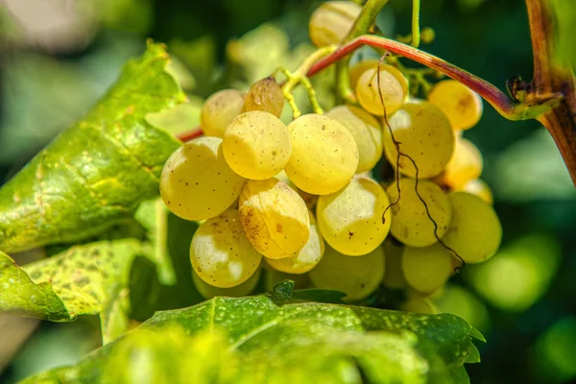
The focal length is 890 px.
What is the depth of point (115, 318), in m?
0.209
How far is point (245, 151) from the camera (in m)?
0.172
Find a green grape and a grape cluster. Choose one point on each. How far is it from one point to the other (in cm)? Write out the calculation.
Green grape: pixel (199, 180), depth ≈ 18.1 cm
Grape cluster: pixel (333, 186), depth ≈ 18.3 cm
Offset across the image ≈ 2.8 cm
Depth offset = 18.3 - 18.1 = 0.2 cm
Straight-line distance = √(offset across the image² + depth offset²) = √(2.8² + 0.2²) = 2.8 cm
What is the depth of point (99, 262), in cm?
21.4
